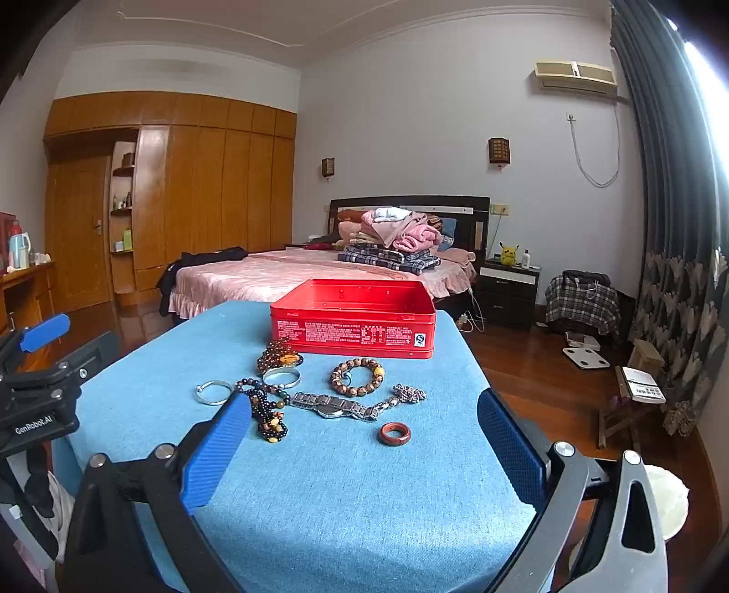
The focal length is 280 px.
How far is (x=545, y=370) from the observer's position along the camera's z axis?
133.2cm

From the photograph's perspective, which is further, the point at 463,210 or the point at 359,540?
the point at 463,210

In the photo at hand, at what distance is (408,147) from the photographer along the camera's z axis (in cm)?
256.6

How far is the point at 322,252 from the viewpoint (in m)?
2.348

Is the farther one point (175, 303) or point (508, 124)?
point (508, 124)

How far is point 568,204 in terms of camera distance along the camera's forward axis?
176.5cm

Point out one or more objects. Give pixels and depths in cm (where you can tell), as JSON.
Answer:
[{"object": "brown bead bracelet", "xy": [358, 377]}, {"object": "metal watch", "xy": [335, 405], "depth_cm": 27.4}, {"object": "open red tin box", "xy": [353, 329], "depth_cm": 39.1}, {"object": "red-brown ring", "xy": [394, 434]}, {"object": "blue-covered table", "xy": [365, 511], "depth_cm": 16.1}, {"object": "silver chain", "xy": [410, 392]}]

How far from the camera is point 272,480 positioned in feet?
0.600

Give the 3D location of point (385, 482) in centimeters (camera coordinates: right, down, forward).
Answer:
(1.6, 13.3, 18.7)

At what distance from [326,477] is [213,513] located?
0.095m

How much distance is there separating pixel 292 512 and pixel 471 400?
222 mm

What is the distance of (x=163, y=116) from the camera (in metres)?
1.993

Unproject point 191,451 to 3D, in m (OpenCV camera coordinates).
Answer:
(-0.051, 0.041, 0.063)

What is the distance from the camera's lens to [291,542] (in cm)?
13.0

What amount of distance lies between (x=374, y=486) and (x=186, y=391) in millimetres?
251

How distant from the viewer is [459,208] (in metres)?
2.375

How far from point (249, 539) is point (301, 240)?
403.4 centimetres

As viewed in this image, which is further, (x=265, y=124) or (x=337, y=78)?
(x=265, y=124)
